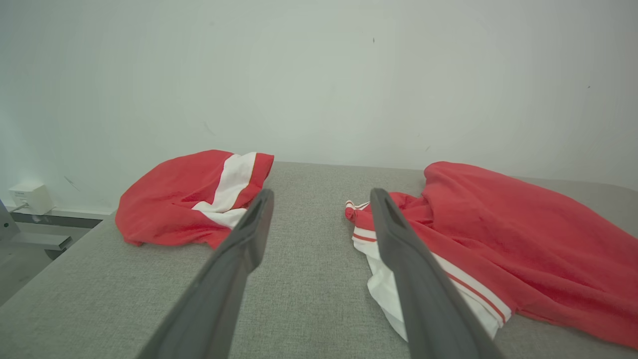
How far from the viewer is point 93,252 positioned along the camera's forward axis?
0.895 ft

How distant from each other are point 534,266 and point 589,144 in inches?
26.92

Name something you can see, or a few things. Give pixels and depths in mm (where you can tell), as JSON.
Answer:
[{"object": "garment", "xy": [523, 234], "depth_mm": 257}, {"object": "small white box", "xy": [30, 197]}]

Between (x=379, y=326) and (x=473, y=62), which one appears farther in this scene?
(x=473, y=62)

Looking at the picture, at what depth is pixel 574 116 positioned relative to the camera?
0.604 meters

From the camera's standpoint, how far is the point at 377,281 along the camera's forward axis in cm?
22.3

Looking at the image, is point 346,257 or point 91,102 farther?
point 91,102

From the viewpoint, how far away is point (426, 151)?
65.2 cm

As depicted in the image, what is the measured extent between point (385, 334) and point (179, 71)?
27.04 inches

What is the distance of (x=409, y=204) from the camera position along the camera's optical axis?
329 millimetres

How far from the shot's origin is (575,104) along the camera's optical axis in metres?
0.591

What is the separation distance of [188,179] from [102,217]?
699mm

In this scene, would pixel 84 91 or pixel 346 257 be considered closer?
pixel 346 257

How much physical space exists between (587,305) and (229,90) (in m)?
0.708

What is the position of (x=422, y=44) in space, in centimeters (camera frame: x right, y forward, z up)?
(23.2, 54.4, 33.6)

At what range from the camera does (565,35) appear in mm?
525

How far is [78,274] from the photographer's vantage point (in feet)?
0.798

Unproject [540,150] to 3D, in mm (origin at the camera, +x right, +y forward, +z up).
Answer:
(602, 644, 110)
